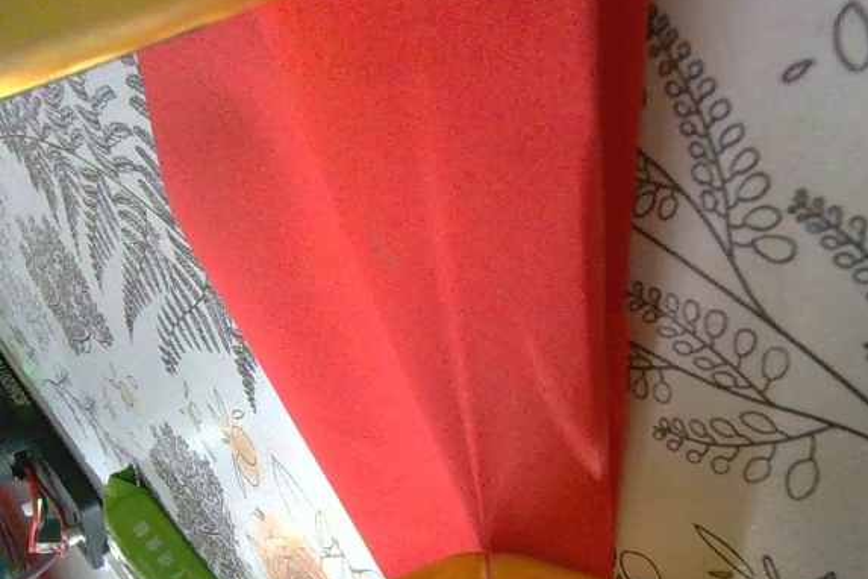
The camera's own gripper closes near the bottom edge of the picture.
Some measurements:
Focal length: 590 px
Q: In which lateral direction, left or right, does the small green packet at (159, 573) sit relative to the gripper?
A: left
Q: If the end effector travels 6 in straight along where it's pointed, does it stop short of the small green packet at (159, 573)?
A: nope
